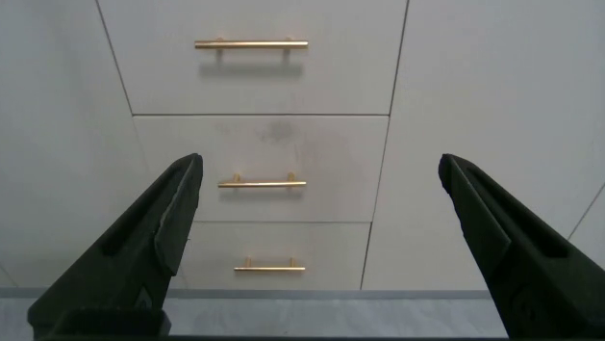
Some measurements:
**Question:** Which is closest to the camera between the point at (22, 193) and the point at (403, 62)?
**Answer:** point at (403, 62)

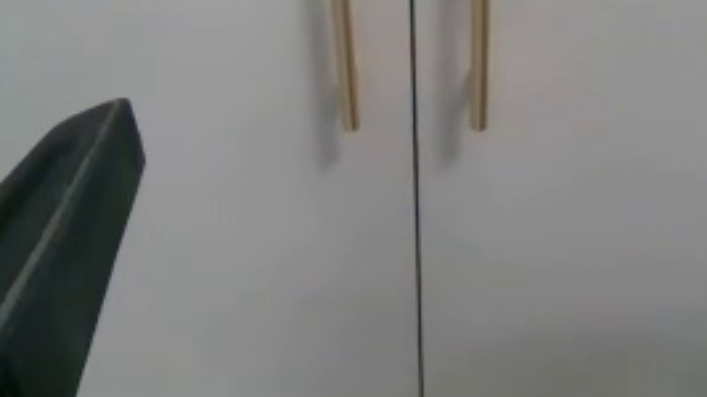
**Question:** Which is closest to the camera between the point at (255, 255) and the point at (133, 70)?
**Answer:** point at (133, 70)

